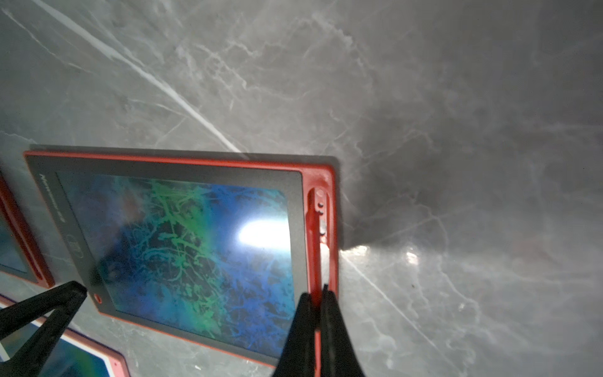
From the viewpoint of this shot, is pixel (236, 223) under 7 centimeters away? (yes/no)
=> No.
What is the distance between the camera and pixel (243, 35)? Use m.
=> 0.091 meters.
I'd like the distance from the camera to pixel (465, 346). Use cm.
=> It's about 11.3 centimeters away.
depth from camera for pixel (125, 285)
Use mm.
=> Its depth is about 172 millimeters.
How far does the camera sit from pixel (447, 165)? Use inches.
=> Roughly 3.5 inches from the viewpoint.
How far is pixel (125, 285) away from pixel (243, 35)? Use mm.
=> approx 198 millimeters
